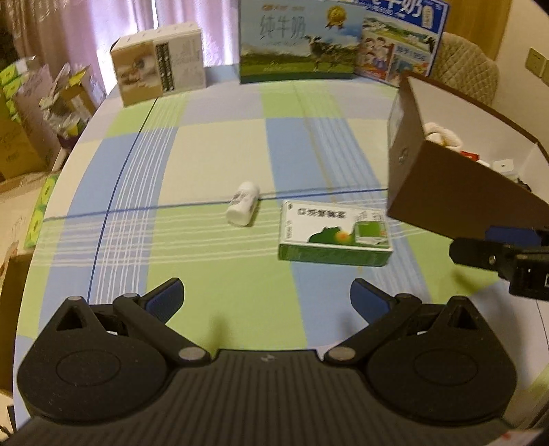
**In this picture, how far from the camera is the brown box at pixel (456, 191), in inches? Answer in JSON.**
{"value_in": 8.7}

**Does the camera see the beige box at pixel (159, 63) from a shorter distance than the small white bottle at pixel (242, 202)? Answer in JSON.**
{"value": false}

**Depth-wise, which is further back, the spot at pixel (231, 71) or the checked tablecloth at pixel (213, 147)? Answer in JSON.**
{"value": "spot at pixel (231, 71)"}

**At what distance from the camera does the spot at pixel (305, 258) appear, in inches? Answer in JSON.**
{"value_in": 9.9}

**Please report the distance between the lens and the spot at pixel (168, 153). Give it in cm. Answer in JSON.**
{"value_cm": 35.1}

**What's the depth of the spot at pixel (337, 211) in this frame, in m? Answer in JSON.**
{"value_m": 0.259}

